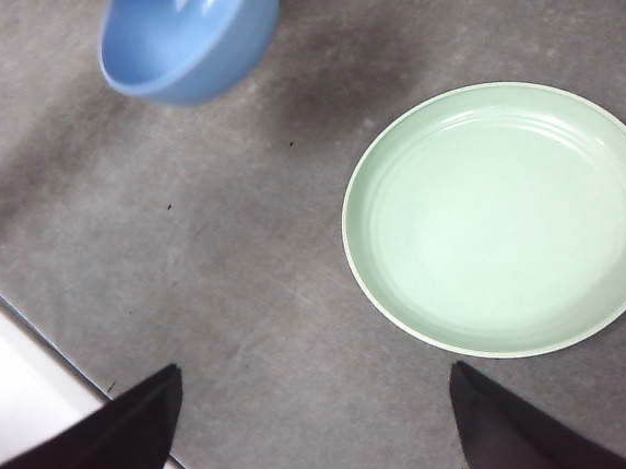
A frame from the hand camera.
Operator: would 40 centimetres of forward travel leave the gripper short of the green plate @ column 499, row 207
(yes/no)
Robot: No.
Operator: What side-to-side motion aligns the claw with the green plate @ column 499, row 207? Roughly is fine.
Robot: 13 centimetres to the right.
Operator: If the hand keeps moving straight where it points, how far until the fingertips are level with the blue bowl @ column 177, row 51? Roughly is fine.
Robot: Approximately 29 centimetres.
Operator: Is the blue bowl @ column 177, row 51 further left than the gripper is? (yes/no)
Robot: Yes.
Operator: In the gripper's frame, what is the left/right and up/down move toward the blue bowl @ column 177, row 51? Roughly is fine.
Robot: 10 centimetres to the left, 8 centimetres up.
